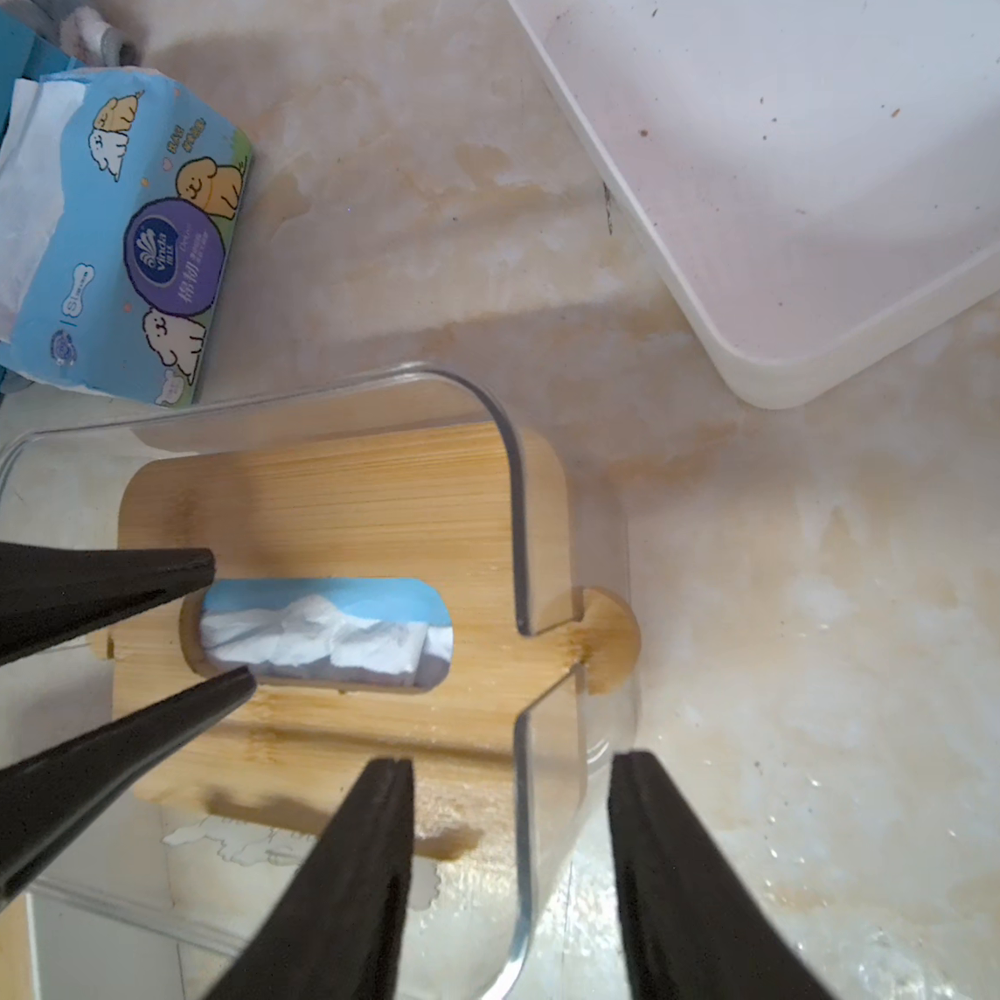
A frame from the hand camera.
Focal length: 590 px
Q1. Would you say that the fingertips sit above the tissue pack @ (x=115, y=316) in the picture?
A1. no

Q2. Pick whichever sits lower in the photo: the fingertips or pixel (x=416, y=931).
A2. pixel (x=416, y=931)

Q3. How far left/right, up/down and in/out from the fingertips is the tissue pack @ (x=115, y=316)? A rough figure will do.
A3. left 7 inches; up 1 inch; forward 8 inches

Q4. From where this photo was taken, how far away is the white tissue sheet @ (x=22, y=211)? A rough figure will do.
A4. 11 inches

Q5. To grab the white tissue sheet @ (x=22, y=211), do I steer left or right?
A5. left

